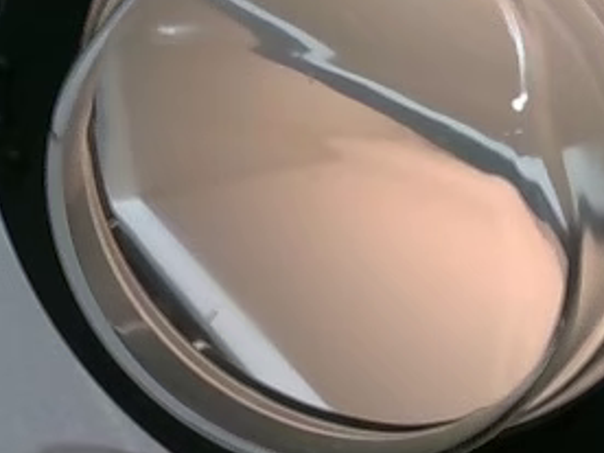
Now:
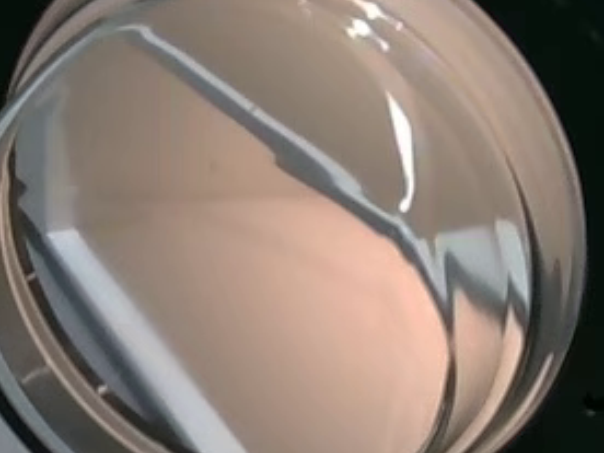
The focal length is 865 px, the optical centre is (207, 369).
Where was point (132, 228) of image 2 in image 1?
[220, 161]
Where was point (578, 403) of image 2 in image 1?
out of view
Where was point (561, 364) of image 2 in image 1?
out of view
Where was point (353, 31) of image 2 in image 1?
out of view
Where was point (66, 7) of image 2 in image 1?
out of view
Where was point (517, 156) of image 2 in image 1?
out of view
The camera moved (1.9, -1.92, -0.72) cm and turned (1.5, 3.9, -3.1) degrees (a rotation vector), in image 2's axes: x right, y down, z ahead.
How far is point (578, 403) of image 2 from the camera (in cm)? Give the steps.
Match in image 1: out of view, so can't triangulate
Estimated depth ≈ 38.0 cm
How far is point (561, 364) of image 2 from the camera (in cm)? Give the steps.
Match in image 1: out of view, so can't triangulate
Estimated depth ≈ 37.3 cm
